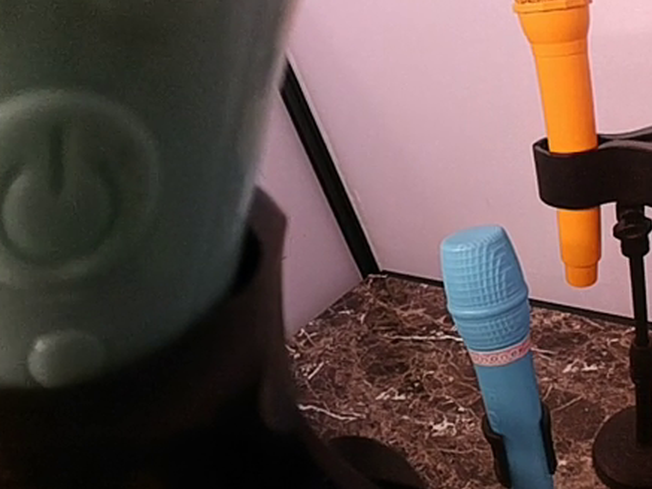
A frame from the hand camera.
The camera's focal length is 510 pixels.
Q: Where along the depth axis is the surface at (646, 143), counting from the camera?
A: As far as I can tell, the surface at (646, 143) is 27.1 cm from the camera.
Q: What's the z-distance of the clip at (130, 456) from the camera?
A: The range from the camera to the clip at (130, 456) is 5.3 cm.
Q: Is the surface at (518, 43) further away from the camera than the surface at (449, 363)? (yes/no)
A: No
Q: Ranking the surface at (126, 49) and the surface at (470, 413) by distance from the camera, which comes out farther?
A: Out of the surface at (126, 49) and the surface at (470, 413), the one further from the camera is the surface at (470, 413).
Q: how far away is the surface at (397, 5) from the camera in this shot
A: The photo places the surface at (397, 5) at a depth of 63.8 cm.
